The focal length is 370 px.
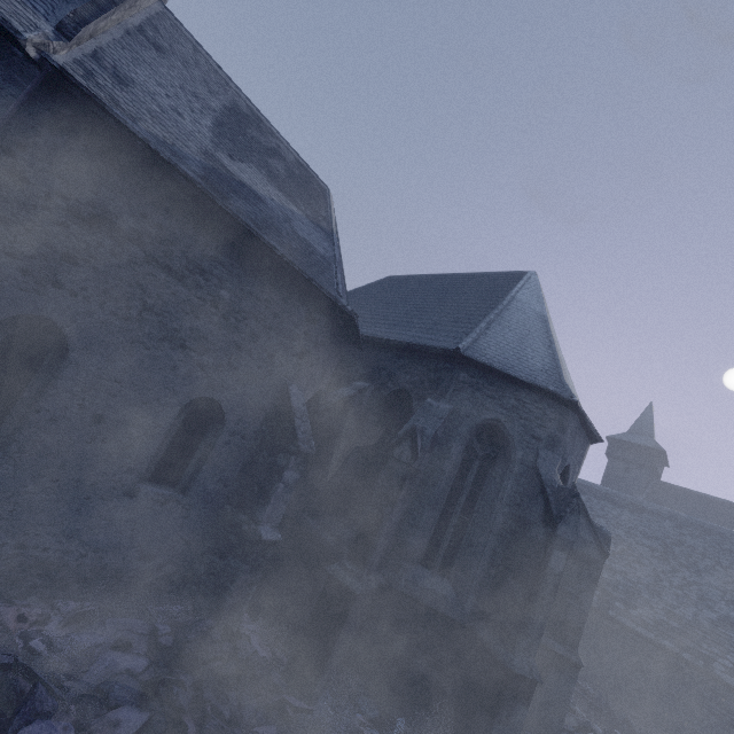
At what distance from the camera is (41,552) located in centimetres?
592

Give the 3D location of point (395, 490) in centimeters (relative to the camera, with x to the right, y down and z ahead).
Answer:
(53, 234, 696)

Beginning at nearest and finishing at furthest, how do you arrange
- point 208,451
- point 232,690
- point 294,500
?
1. point 232,690
2. point 208,451
3. point 294,500

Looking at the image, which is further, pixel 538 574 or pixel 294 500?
pixel 294 500

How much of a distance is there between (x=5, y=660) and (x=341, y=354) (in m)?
9.00

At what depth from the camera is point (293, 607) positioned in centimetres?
798

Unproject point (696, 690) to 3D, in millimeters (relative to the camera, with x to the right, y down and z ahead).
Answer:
(11918, 11711, 13266)

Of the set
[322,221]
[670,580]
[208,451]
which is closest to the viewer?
[208,451]

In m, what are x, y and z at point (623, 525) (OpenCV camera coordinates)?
(14.12, 8.75, 20.22)

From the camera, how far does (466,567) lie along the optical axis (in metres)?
7.85

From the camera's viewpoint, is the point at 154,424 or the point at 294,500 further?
the point at 294,500

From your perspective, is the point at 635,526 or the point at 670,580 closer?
the point at 670,580

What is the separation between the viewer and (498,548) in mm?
7703

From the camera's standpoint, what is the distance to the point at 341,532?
28.9 ft

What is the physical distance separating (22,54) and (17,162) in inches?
51.5

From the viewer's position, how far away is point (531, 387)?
334 inches

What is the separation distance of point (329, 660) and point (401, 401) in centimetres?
560

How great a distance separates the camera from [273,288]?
7.88 meters

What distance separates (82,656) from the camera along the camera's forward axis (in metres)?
5.15

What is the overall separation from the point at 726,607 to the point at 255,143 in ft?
80.2

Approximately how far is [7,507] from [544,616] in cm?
911

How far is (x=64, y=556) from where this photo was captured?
20.1ft

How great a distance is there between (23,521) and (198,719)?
13.0 ft
